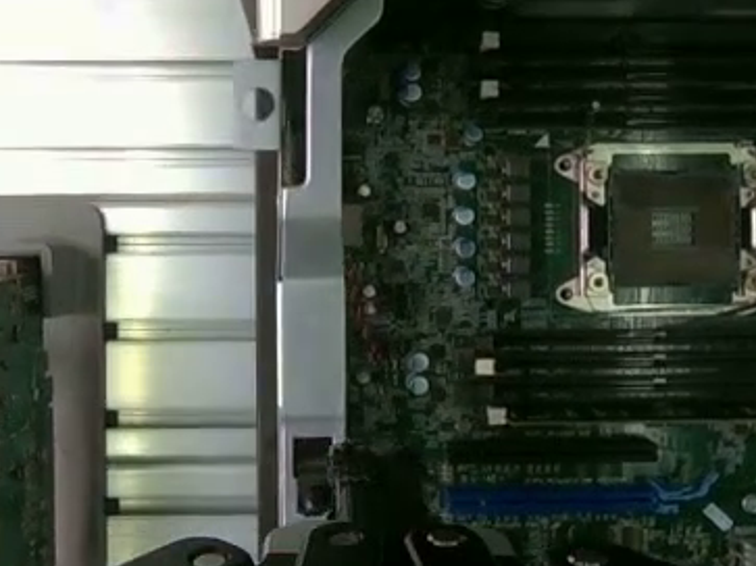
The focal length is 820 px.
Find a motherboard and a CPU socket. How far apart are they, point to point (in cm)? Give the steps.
Motherboard: at (669, 300), depth ≈ 35.5 cm
CPU socket: at (669, 213), depth ≈ 35.6 cm
Offset across the image ≈ 3.8 cm
Depth offset = 35.6 - 35.5 = 0.1 cm
Distance = √(offset across the image² + depth offset²) = √(3.8² + 0.1²) = 3.8 cm
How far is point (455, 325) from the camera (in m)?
0.355
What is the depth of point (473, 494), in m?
0.351
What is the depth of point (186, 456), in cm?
37.1
